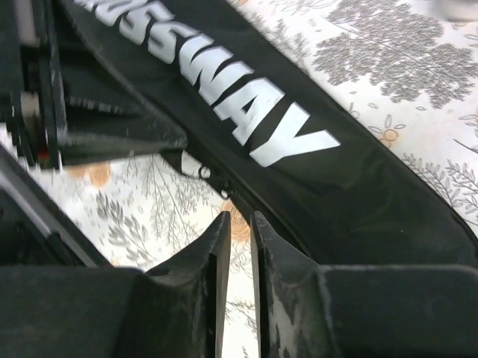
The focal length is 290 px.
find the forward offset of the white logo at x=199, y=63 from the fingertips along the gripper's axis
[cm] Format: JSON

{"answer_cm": 15.0}

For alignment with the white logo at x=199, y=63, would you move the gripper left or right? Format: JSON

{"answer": "left"}

